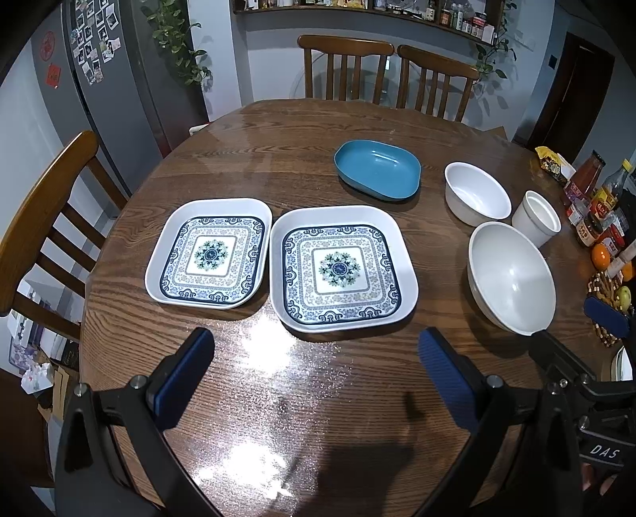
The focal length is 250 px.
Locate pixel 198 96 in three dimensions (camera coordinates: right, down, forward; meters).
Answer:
(-0.670, -0.908, 1.010)

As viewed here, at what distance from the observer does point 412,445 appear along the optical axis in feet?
0.524

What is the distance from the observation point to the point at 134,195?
329 mm

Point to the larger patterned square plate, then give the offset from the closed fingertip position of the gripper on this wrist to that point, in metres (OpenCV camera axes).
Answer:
(342, 269), offset (0.024, -0.026, 0.125)

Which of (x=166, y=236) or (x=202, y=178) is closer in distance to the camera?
(x=166, y=236)

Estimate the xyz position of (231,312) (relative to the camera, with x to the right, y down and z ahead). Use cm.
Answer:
(-8.7, 5.2, 22.7)

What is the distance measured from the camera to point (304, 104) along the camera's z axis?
1.622 feet

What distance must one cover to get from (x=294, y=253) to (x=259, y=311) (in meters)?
0.074

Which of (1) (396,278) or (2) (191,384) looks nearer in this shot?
(2) (191,384)

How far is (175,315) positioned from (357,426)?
21.0cm

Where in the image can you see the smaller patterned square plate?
[211,253]

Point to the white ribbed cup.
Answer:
(537, 217)

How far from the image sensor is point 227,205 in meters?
0.292

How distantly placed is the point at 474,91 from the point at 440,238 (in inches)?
53.74

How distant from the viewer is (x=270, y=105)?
0.494 meters

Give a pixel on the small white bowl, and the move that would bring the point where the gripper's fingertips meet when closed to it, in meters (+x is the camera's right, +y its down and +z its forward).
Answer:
(477, 195), offset (0.251, -0.137, 0.187)

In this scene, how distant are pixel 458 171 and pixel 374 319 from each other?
262 mm

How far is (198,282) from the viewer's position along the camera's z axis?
239 millimetres

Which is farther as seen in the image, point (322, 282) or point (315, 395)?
point (322, 282)

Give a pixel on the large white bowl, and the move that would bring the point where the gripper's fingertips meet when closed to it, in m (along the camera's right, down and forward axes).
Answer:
(511, 278), offset (0.242, -0.011, 0.106)

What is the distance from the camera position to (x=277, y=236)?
26.6cm

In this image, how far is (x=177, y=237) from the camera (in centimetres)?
27.0

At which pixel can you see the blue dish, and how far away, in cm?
(378, 169), 34.5 cm
